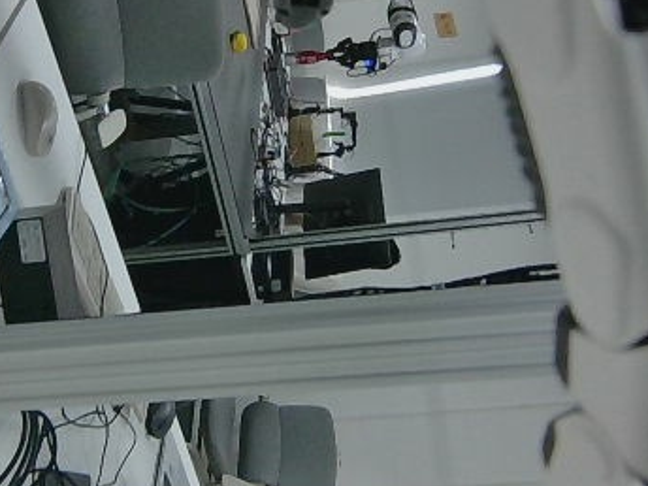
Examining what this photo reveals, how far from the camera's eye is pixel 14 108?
3.608 feet

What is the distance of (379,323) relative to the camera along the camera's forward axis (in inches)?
22.57

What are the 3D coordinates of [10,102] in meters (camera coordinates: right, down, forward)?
(-0.407, -0.181, 1.088)

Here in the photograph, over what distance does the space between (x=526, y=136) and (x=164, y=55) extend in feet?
6.521

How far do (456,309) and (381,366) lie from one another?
6.1 centimetres

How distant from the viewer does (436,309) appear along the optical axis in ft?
1.880

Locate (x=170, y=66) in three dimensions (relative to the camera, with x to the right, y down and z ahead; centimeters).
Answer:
(-36.5, -42.1, 203.4)

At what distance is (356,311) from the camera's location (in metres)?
0.580

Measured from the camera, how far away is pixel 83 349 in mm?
594

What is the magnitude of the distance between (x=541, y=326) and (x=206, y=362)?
0.217 metres

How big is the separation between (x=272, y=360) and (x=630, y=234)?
49.2 centimetres

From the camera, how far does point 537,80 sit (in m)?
0.099

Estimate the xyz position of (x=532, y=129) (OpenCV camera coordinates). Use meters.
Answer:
(0.025, -0.014, 0.109)

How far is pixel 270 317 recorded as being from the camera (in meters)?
0.587

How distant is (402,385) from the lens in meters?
0.589

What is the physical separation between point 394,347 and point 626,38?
1.630ft

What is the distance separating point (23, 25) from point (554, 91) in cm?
117.4

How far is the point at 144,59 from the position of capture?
2011 millimetres
